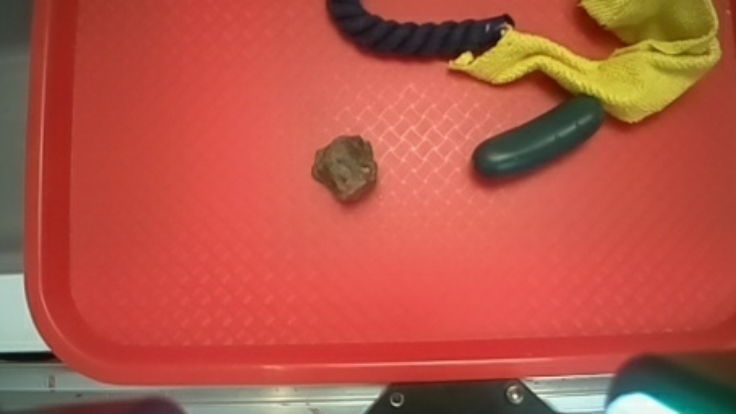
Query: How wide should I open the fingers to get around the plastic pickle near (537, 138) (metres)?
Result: approx. 0.022 metres
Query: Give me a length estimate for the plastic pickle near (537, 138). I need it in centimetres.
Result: approx. 7.4 centimetres
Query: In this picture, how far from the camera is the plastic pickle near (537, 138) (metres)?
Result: approx. 0.273 metres
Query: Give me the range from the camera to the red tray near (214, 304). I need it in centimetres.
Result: approx. 28.6 centimetres
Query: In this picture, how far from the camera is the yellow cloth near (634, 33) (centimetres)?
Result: approx. 28.6 centimetres
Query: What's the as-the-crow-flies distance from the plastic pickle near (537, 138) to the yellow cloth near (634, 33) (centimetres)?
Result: approx. 8.4 centimetres
